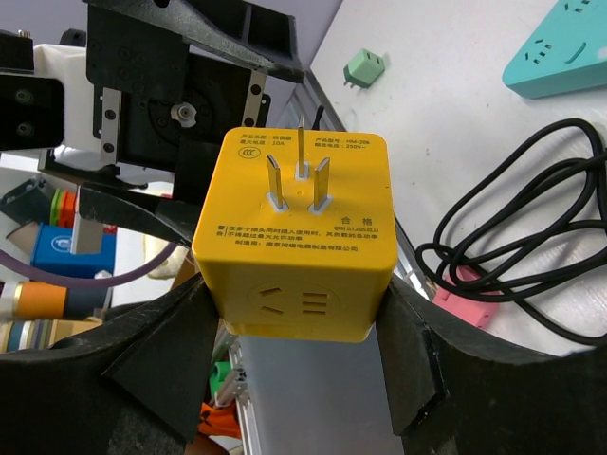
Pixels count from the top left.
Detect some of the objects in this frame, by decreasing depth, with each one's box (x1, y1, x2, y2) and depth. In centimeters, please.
1. green plug adapter: [343, 48, 385, 88], 52.7 cm
2. black coiled cable: [415, 118, 607, 346], 36.2 cm
3. teal power strip: [503, 0, 607, 99], 28.3 cm

